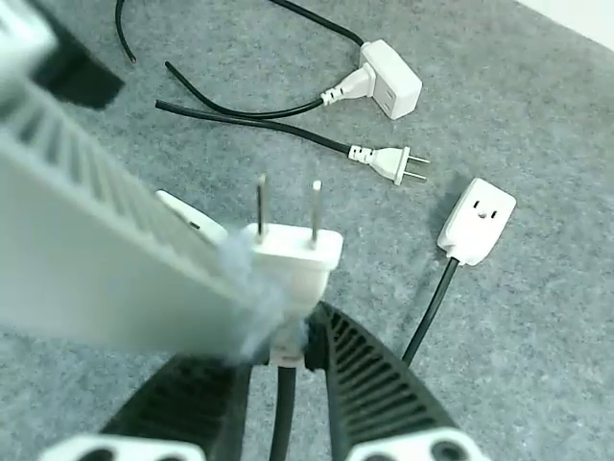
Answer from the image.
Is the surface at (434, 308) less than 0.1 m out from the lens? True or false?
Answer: false
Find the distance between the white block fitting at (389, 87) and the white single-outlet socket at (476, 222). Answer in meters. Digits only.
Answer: 0.105
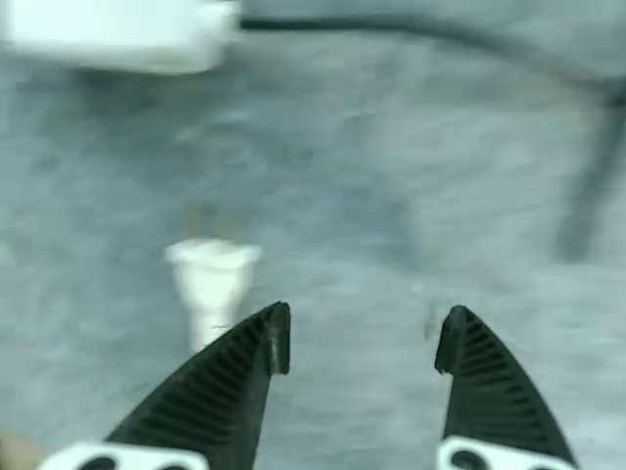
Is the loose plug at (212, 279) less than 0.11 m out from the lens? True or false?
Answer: false
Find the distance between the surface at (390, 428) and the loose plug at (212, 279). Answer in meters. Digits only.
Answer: 0.081
